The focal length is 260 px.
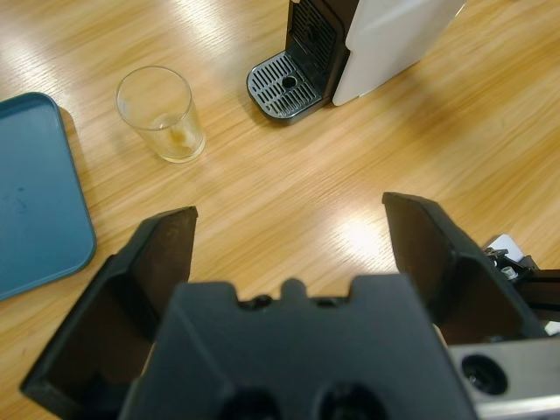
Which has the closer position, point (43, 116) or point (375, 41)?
point (375, 41)

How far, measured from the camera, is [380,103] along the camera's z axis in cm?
36.9

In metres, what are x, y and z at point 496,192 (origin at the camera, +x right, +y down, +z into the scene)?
(0.294, -0.047, 0.361)

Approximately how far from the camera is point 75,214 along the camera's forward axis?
11.91 inches

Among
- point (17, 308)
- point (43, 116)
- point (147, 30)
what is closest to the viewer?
point (17, 308)

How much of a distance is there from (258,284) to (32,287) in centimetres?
24.8

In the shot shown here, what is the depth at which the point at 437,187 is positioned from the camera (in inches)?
13.93

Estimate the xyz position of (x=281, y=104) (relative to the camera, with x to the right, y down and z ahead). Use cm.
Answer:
(-0.6, -15.6, 33.1)

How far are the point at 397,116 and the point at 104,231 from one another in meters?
0.410

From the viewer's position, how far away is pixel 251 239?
1.047 ft

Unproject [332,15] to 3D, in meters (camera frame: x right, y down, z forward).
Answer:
(0.044, -0.196, 0.239)

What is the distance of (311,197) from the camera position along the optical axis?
33.5cm

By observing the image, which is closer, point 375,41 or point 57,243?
point 375,41

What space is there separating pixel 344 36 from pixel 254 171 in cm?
17.0

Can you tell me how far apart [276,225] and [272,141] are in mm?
113

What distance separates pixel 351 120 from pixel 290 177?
12.1cm

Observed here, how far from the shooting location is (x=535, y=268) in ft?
1.096

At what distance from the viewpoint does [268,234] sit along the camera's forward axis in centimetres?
32.2

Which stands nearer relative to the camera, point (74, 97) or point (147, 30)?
point (74, 97)

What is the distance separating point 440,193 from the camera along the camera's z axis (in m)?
0.353

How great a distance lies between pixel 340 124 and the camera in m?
0.357

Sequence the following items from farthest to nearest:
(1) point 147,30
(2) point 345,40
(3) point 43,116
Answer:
(1) point 147,30
(3) point 43,116
(2) point 345,40

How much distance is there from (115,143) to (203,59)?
6.41 inches
